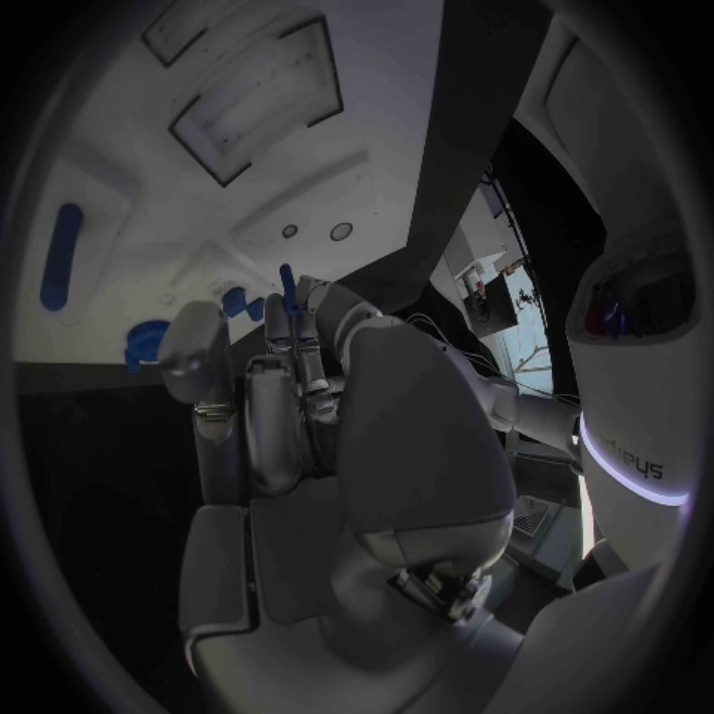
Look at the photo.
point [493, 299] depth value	1.43 m
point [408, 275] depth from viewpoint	0.40 m
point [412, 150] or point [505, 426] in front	point [412, 150]
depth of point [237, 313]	0.18 m
